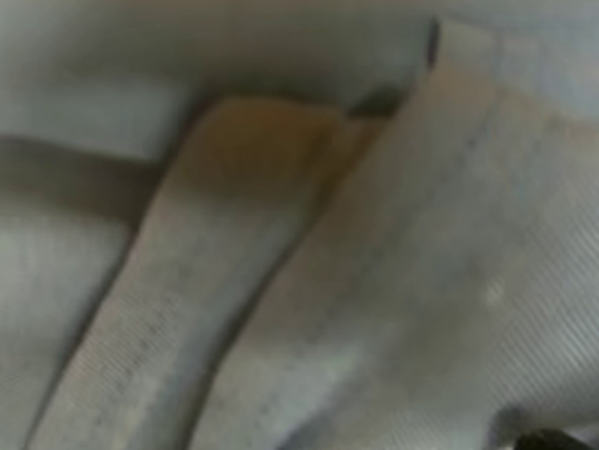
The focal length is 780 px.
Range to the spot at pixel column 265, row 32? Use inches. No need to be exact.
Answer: 5 in.
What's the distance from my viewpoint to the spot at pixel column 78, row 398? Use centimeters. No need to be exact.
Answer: 13 cm.
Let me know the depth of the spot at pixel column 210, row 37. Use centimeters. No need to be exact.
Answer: 13 cm.
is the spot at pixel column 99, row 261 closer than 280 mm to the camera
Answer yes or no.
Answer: Yes.
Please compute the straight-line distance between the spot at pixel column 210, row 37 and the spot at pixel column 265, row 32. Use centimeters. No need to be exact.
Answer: 1 cm.
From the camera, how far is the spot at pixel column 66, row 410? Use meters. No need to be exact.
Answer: 0.13 m.
